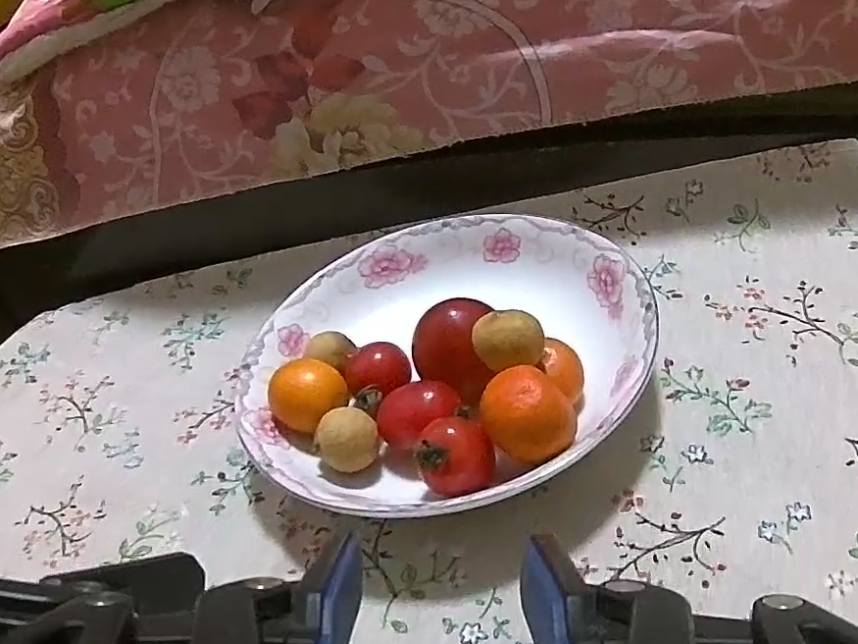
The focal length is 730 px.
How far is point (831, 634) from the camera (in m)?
0.078
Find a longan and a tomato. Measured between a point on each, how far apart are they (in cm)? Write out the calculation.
Longan: pixel (346, 439), depth ≈ 28.2 cm
Tomato: pixel (454, 338), depth ≈ 29.4 cm
Offset across the image ≈ 5.8 cm
Depth offset = 29.4 - 28.2 = 1.2 cm
Distance = sqrt(offset across the image^2 + depth offset^2) = sqrt(5.8^2 + 1.2^2) = 5.9 cm
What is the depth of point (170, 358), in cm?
40.7
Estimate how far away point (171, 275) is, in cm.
47.2
